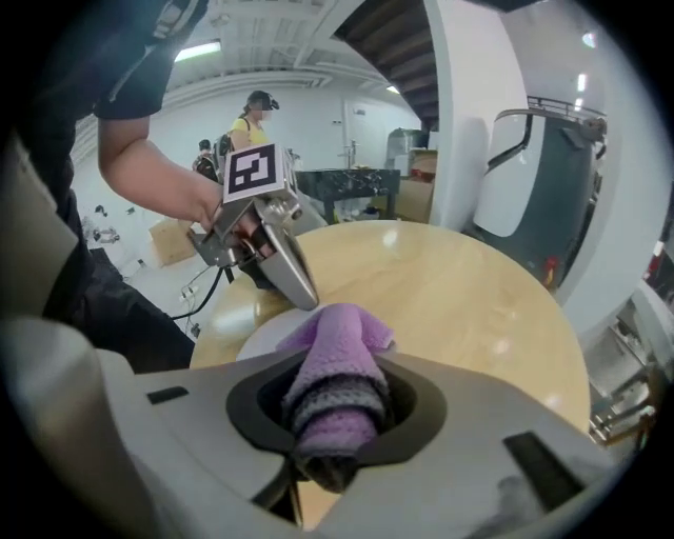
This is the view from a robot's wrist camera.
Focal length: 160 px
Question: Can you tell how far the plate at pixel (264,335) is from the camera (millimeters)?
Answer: Its depth is about 164 millimeters.

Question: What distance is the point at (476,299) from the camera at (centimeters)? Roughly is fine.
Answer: Maybe 19 centimeters.

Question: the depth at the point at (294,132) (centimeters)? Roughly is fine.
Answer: Maybe 235 centimeters.

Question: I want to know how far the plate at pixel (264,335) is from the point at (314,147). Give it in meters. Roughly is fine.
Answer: Roughly 3.45 meters.

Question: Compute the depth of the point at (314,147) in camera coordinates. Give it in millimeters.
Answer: The camera is 2644 millimeters from the point at (314,147).

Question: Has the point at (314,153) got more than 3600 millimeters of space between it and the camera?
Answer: no

